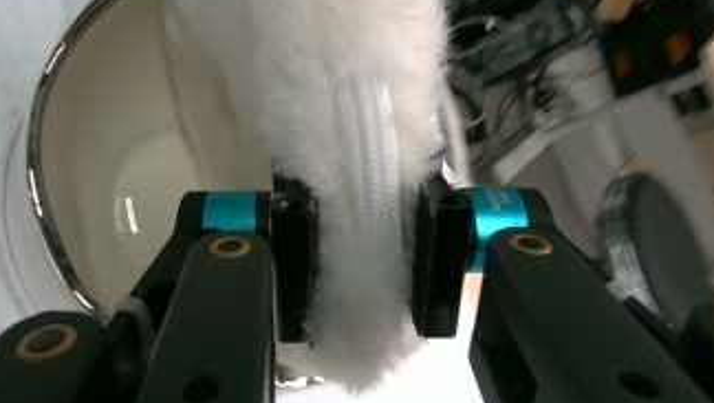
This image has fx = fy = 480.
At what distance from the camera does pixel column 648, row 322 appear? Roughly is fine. About 3 inches.
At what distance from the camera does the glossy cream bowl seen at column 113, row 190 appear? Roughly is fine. About 7 inches.
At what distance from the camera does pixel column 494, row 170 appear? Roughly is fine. About 59 inches.
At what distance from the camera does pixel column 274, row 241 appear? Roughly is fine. About 3 inches.
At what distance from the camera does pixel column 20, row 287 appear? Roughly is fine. About 6 inches.
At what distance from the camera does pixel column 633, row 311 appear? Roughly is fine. About 3 inches.
